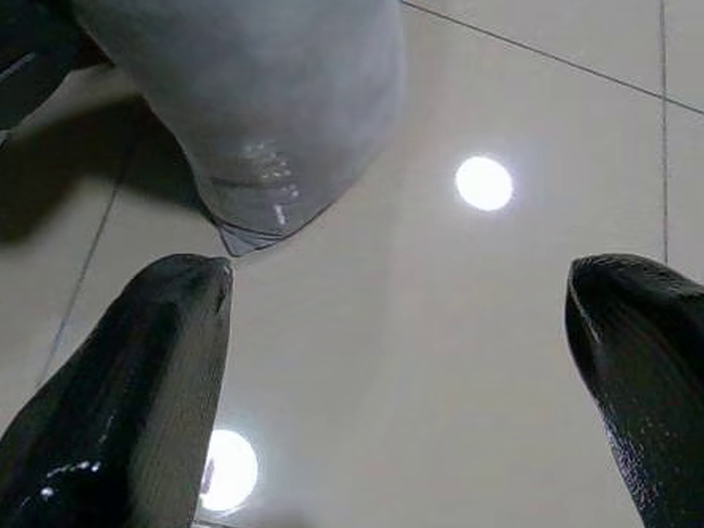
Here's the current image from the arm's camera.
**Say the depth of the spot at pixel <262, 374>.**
55.2 cm.

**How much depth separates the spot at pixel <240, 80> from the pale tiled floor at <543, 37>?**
38.2 cm.

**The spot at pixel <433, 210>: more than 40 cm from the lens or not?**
Yes.

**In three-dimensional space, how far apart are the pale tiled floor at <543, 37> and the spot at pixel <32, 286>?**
60.3 cm.

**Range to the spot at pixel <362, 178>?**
62.0 cm.

